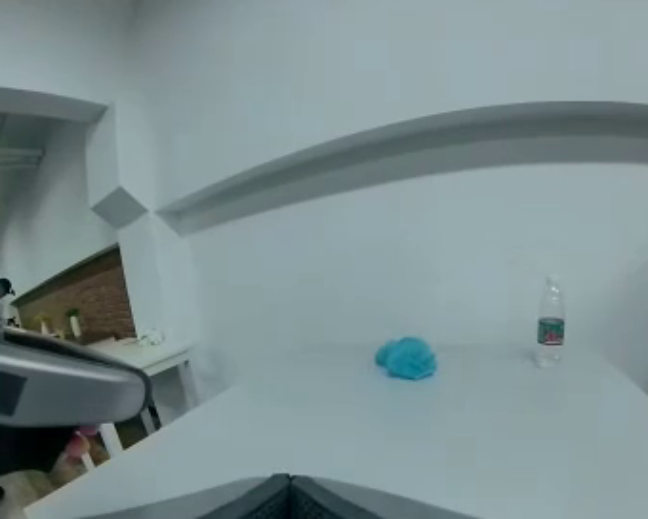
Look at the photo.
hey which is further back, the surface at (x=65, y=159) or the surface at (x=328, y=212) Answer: surface at (x=65, y=159)
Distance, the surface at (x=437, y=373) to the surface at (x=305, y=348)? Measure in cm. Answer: 50
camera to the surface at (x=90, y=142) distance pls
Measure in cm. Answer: 142
